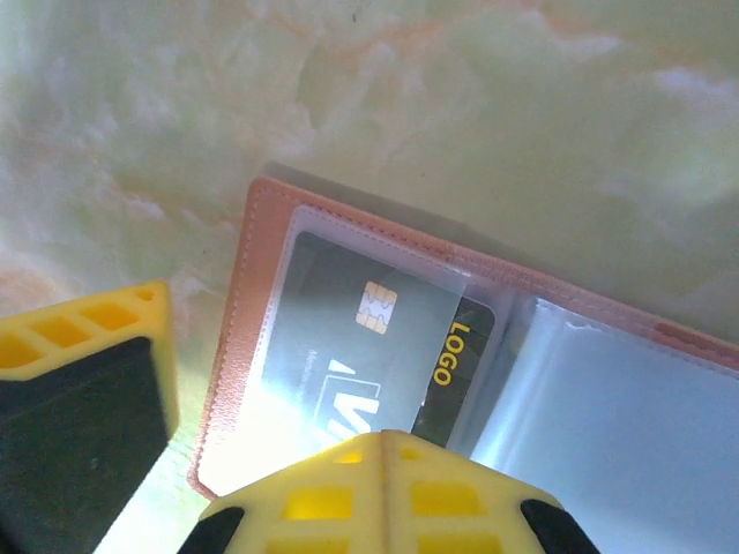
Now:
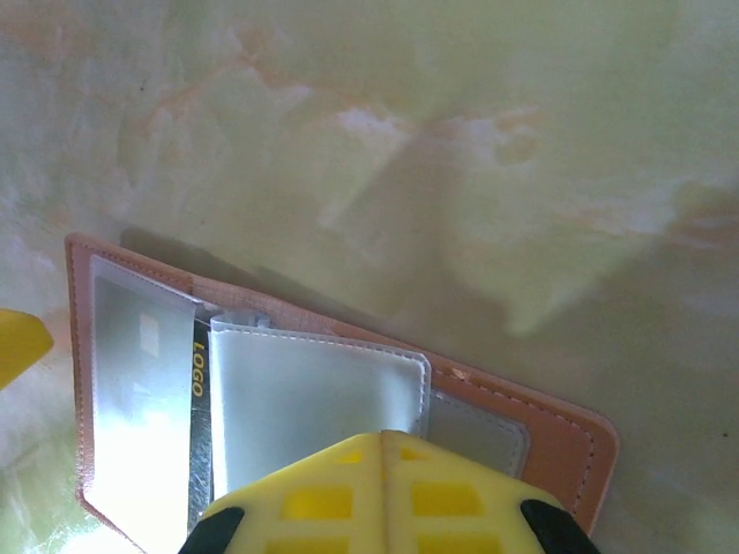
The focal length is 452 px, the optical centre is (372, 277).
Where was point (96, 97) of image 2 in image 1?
[275, 21]
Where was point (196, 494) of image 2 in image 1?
hidden
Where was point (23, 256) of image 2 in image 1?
[111, 198]
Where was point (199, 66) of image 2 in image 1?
[451, 0]
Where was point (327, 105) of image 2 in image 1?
[640, 61]
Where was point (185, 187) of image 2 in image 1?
[401, 134]
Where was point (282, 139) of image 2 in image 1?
[564, 92]
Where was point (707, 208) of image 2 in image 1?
out of view
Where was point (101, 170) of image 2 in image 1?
[265, 105]
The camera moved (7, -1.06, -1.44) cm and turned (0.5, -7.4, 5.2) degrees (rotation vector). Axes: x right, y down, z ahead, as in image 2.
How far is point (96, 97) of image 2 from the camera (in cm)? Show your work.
Match in image 1: (275, 21)
Lens distortion: small
With the camera's turn undone = (275, 21) rotated by (-0.5, 7.4, -5.2) degrees = (313, 39)
Parallax in x = 313 - 96 = 217 px
Pixels from centre = 313 - 372 = -59 px
Depth = (focal length * move right - pixels from centre * move ahead) / parallax = (452 * 7 - (-59) * (-1.44)) / 217 = (3164 - 84.96) / 217 = 3079.04 / 217 = 14.2 cm
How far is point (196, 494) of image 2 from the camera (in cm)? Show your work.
Match in image 1: hidden, so can't triangulate
Estimated depth ~ 12.5 cm
